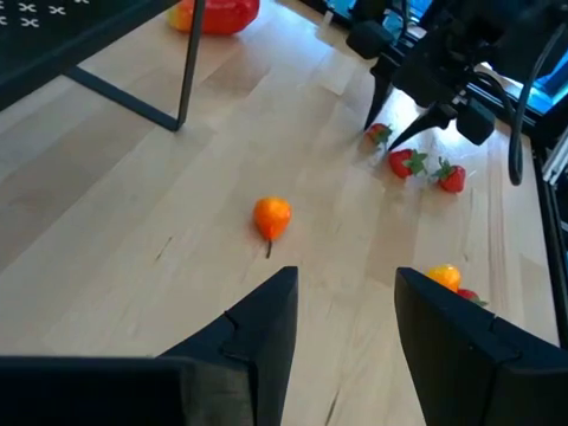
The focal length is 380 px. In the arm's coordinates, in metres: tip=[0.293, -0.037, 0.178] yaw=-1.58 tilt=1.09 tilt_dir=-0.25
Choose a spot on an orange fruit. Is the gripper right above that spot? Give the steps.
Orange fruit: pixel (444, 273)
Going straight down, the gripper lands at: (206, 417)
Error right in the image ≈ 0.193 m
Error up in the image ≈ 0.133 m
Image right, in the arm's axes = (cos(yaw), sin(yaw)) = (cos(-1.58), sin(-1.58)) = (-0.009, -1.000)
Image up, in the arm's axes = (-sin(yaw), cos(yaw)) = (1.000, -0.009)
Move = error right * image right + error up * image up = 0.193 * (-0.009, -1.000) + 0.133 * (1.000, -0.009) = (0.131, -0.194) m
Goal = tip + move = (0.293, -0.037) + (0.131, -0.194) = (0.424, -0.231) m
Length of the move = sqrt(0.131^2 + (-0.194)^2) = 0.234 m
Lined up (within 0.02 m)? 0.234 >= 0.02, so no
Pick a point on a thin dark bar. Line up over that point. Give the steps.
Thin dark bar: pixel (84, 77)
Going straight down, the gripper lands at: (206, 417)
Error right in the image ≈ -0.165 m
Error up in the image ≈ 0.274 m
Image right, in the arm's axes = (cos(yaw), sin(yaw)) = (cos(-1.58), sin(-1.58)) = (-0.009, -1.000)
Image up, in the arm's axes = (-sin(yaw), cos(yaw)) = (1.000, -0.009)
Move = error right * image right + error up * image up = -0.165 * (-0.009, -1.000) + 0.274 * (1.000, -0.009) = (0.275, 0.163) m
Goal = tip + move = (0.293, -0.037) + (0.275, 0.163) = (0.568, 0.126) m
Length of the move = sqrt(0.275^2 + 0.163^2) = 0.320 m
Already lined up (within 0.02 m)? 0.320 >= 0.02, so no
